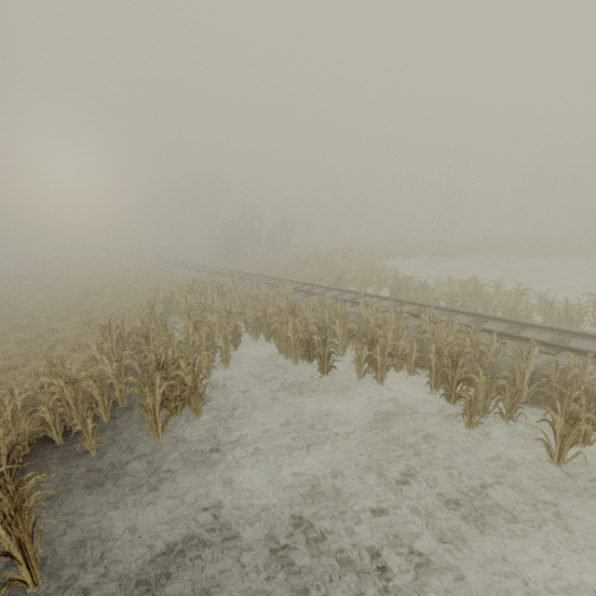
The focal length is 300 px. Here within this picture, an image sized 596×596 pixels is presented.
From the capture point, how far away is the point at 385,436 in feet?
23.4

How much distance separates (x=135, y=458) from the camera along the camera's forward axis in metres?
6.68

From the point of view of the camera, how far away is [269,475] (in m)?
6.12

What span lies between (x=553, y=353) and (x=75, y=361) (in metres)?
15.5

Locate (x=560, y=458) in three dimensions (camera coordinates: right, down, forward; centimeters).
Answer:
(514, 315, 584)

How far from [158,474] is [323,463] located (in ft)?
11.4

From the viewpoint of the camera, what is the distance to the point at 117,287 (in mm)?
24641

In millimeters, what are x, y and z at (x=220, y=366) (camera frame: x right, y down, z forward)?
(-2844, 2503, 10898)

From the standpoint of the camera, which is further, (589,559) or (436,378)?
(436,378)

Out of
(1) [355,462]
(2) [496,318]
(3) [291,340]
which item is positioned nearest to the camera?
(1) [355,462]

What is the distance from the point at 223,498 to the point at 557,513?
591 centimetres

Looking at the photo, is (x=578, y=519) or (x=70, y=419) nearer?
(x=578, y=519)

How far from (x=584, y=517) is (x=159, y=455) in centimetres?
819

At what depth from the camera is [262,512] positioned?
5.34m

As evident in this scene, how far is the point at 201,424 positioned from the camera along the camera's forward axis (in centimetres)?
777

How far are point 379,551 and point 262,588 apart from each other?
1.84 m

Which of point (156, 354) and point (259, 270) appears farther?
point (259, 270)

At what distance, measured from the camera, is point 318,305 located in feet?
43.4

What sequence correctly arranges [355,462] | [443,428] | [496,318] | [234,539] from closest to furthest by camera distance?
[234,539]
[355,462]
[443,428]
[496,318]

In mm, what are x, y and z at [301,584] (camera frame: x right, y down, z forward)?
(47, 4099, 4266)

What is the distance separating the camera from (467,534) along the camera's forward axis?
16.0 ft
